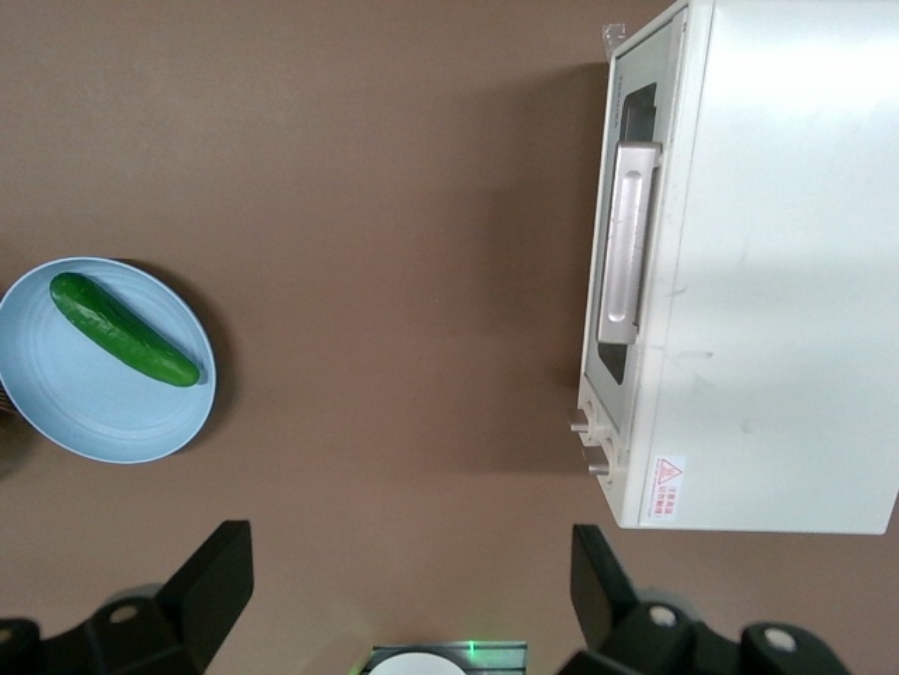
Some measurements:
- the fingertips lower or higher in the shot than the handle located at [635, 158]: lower
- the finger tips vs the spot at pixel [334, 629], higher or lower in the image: higher
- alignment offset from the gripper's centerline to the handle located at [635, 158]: right: 12.2 cm / up: 14.2 cm
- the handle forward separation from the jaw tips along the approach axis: 20.7 cm
